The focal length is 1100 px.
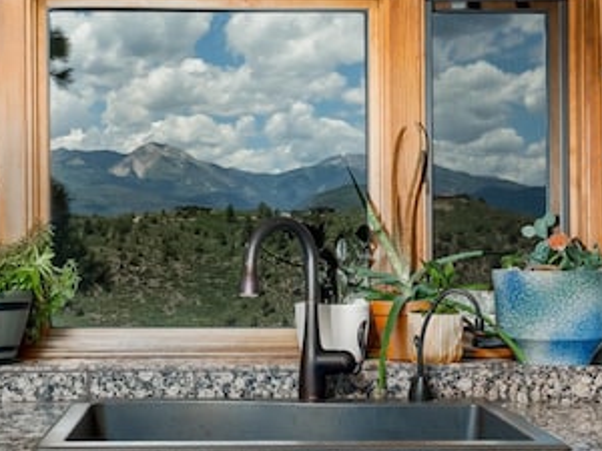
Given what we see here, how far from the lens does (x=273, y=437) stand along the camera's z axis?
2.37m

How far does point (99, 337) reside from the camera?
8.67 feet

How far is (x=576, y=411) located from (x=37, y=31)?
1.51 m

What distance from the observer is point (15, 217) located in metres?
2.62

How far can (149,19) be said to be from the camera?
106 inches

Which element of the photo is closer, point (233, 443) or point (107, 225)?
point (233, 443)

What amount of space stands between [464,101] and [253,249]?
2.54 ft

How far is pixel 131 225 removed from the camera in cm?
267

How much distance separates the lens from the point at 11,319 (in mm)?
2401

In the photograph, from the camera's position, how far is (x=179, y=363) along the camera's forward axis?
8.17 ft

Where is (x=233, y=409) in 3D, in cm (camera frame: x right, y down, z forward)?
(-15, 40, 239)

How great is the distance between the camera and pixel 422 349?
7.81ft

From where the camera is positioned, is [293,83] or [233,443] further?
[293,83]

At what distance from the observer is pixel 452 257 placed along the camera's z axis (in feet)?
8.46

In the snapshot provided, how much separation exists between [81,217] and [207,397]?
1.88 feet

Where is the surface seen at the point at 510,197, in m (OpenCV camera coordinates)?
(0.51, -0.07, 2.76)

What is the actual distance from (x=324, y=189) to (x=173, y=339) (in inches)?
20.5

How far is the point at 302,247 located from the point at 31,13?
2.86ft

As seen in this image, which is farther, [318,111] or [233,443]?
[318,111]

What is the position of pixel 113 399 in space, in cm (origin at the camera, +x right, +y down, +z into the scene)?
(-41, 38, 237)

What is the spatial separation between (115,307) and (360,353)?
0.62 m
